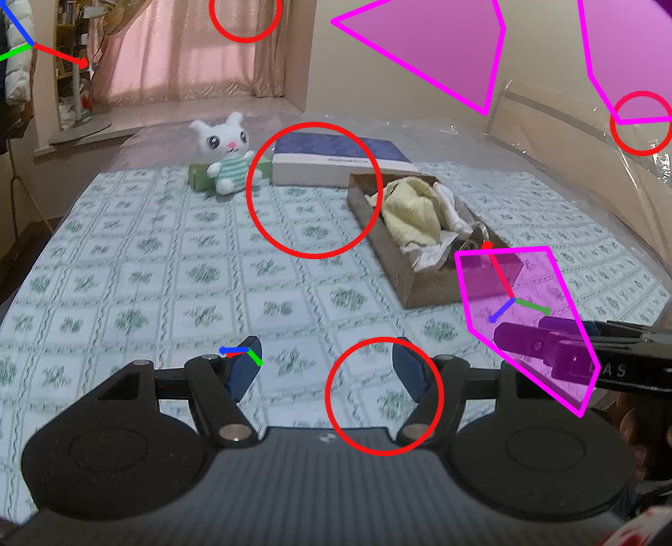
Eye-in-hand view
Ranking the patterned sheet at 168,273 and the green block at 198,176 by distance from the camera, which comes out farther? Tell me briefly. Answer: The green block.
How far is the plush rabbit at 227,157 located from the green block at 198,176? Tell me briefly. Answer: My estimate is 8.8 cm.
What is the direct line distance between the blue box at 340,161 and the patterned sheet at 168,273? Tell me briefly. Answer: roughly 46.8 cm
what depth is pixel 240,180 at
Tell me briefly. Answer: 64.9 cm from the camera.
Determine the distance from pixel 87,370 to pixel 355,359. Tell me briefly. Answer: 33.0 cm or so.
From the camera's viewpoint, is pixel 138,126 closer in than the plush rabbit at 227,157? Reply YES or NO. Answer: NO
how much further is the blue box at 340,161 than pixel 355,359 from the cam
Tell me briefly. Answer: Depth difference is 35.6 cm.
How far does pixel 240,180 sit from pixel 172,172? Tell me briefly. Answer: Approximately 22.9 cm.
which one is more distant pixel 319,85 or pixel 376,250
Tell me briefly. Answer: Pixel 319,85, it's more distant.
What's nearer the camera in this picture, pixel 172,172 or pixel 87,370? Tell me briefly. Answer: It's pixel 87,370.
